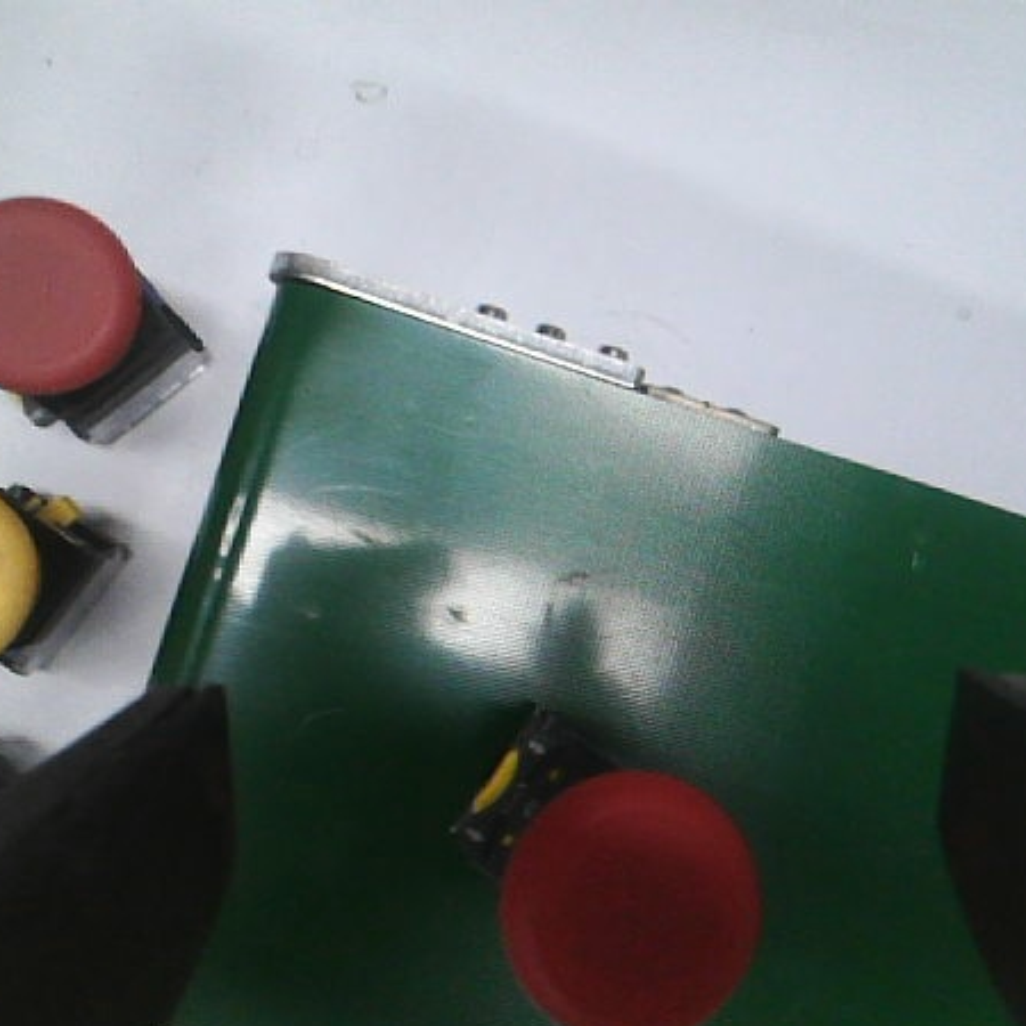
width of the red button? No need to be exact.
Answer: 39 mm
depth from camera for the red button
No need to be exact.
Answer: 163 mm
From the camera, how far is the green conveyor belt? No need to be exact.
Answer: 244 mm
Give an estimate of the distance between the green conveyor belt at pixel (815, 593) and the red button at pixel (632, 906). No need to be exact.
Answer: 100 mm
